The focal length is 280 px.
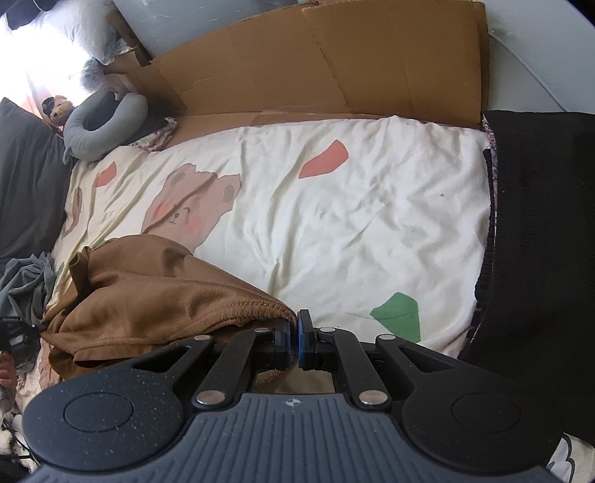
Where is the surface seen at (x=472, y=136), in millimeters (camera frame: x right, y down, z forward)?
(241, -159, 297)

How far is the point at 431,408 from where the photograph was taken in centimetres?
4.9

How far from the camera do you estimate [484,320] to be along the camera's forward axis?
0.501ft

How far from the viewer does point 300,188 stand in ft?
1.197

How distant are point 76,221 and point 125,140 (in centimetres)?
26.6

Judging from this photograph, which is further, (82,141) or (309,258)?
(82,141)

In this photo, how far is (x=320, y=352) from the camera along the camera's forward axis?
93 mm

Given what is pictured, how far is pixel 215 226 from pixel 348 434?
0.371 meters

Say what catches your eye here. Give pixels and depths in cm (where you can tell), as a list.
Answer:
- brown garment (156,297)
- cream bear-print bedsheet (335,223): 32.0 cm
- dark pillow (30,186)

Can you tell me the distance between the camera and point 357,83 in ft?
1.186

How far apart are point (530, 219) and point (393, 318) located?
152 millimetres

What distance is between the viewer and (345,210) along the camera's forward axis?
32.3 cm

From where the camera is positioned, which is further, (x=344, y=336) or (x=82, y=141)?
(x=82, y=141)

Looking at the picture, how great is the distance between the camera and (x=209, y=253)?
0.363m

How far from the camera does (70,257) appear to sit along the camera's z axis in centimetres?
50.7

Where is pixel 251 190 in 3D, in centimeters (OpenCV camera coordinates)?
(-6.5, -9.3, 39.5)

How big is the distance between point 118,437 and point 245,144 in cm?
48.6

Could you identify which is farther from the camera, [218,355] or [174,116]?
[174,116]
